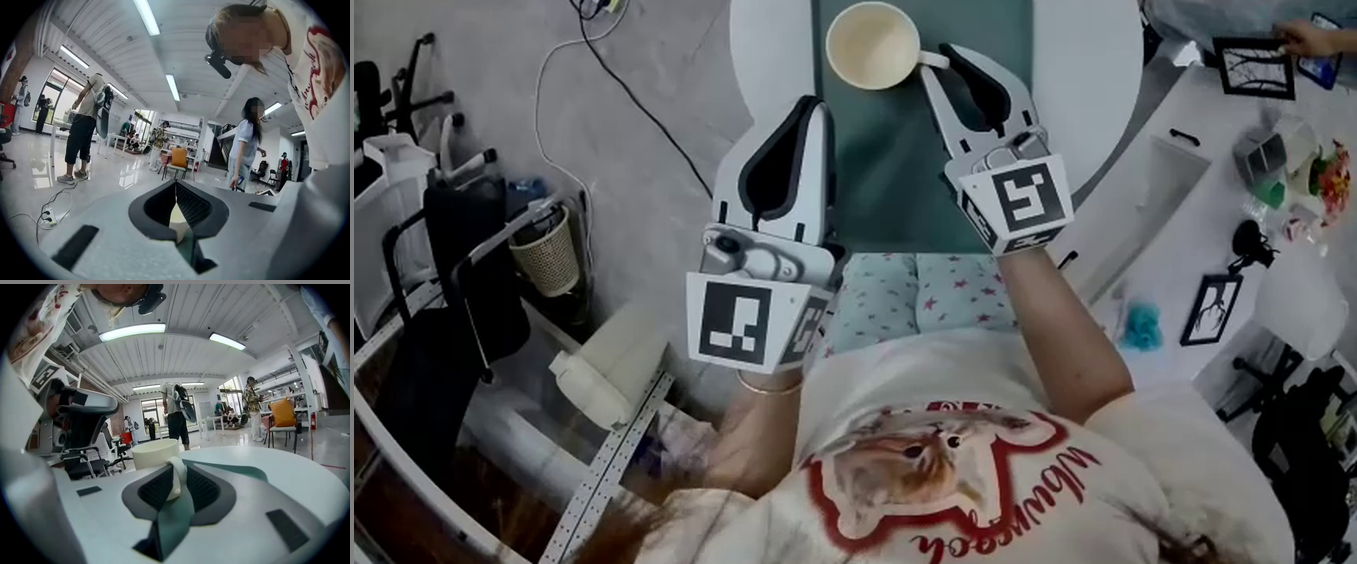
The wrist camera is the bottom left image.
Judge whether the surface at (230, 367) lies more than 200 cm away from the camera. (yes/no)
yes
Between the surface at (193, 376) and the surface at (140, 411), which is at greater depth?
the surface at (140, 411)
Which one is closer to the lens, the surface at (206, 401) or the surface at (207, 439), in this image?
the surface at (207, 439)
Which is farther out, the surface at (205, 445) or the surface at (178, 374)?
the surface at (178, 374)
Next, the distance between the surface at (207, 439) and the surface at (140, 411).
389 cm
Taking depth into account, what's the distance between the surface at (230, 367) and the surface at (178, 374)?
246 cm
